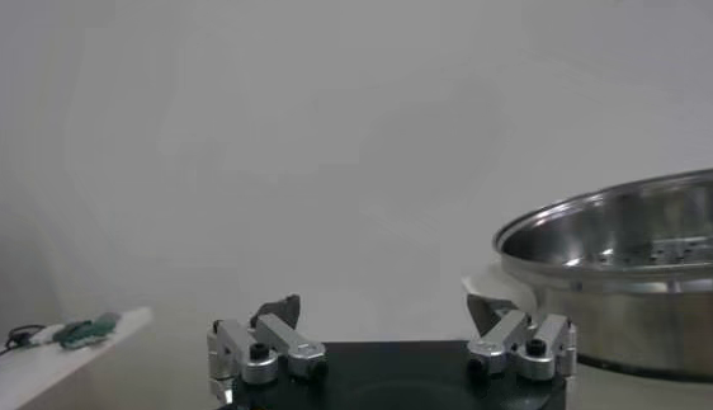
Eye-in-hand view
Q: Camera distance of the surface at <492, 269>?
[a] 638 mm
[b] 389 mm
A: b
Q: If I'm looking through this camera, how far away is the surface at <67, 56>?
[a] 685 mm
[b] 1003 mm
A: a
Q: The surface at <366, 205> is how far from the camera?
[a] 1436 mm
[b] 676 mm
A: b
Q: Please tell me the depth of the surface at <190, 74> as seen from the camera.
[a] 176 mm
[b] 431 mm
[c] 674 mm
[d] 275 mm
A: c
Q: Distance of the surface at <168, 373> from camera < 1600 mm?
[a] No
[b] Yes
A: b
Q: Guess how far the surface at <608, 22> is from the lens.
[a] 252 mm
[b] 394 mm
[c] 616 mm
A: c
Q: the depth at the surface at <379, 177>?
[a] 955 mm
[b] 669 mm
[c] 1365 mm
[d] 468 mm
A: b
